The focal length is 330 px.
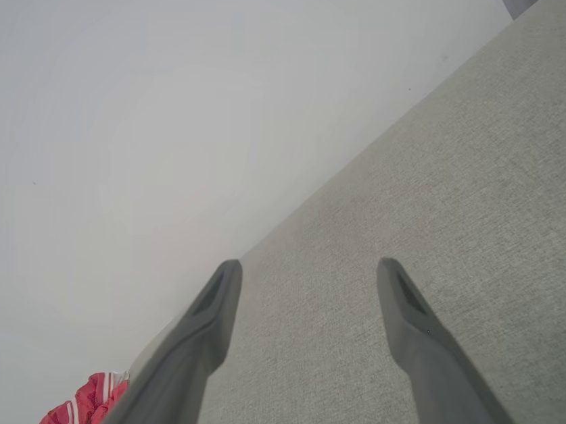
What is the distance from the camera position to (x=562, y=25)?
25.2 cm

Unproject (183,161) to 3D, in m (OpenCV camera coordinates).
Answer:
(-0.180, -0.092, 0.617)

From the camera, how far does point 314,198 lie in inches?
16.67

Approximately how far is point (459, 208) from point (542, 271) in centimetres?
7.1

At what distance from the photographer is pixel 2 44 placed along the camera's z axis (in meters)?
0.52

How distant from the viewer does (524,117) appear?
22.5 cm

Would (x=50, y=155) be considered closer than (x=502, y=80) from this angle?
No

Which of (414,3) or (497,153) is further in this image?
(414,3)

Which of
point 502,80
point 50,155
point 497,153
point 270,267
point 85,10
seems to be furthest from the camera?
point 50,155

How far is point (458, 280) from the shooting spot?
0.19 m

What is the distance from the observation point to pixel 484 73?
11.65 inches

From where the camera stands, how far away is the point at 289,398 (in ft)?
0.83

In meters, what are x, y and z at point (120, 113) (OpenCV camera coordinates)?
(-0.273, -0.166, 0.573)

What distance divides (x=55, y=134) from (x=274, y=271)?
0.49 metres

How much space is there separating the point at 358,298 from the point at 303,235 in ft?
0.46

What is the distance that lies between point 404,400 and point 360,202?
0.18 metres

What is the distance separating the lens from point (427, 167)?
27.5cm

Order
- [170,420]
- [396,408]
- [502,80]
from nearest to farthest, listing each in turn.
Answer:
[170,420] < [396,408] < [502,80]

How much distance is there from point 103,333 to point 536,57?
40.00 inches

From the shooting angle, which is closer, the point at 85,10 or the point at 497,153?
the point at 497,153

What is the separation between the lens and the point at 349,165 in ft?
1.30

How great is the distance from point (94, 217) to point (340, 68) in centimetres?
55.3

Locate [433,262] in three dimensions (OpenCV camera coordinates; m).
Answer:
(0.099, 0.033, 0.213)
